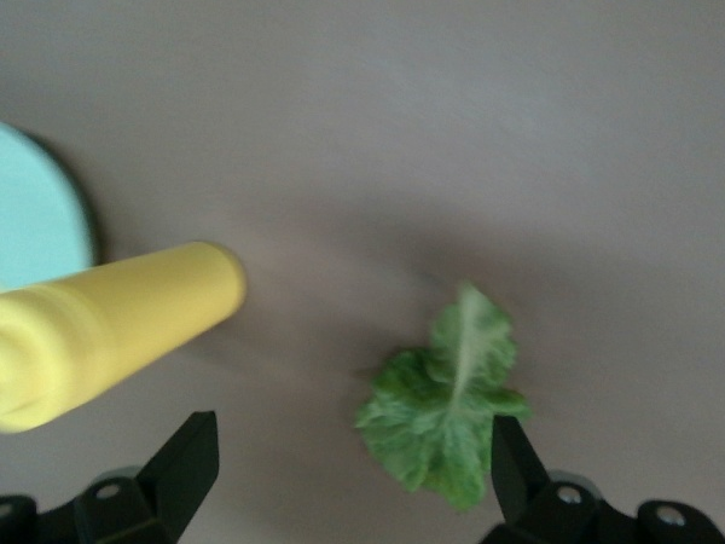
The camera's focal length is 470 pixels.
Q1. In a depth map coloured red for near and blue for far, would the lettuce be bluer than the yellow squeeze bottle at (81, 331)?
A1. Yes

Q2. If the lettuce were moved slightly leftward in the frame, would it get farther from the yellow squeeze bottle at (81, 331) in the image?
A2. No

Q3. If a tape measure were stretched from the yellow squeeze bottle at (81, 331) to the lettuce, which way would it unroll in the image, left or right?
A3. Right

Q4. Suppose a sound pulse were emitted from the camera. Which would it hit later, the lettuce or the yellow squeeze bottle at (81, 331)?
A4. The lettuce

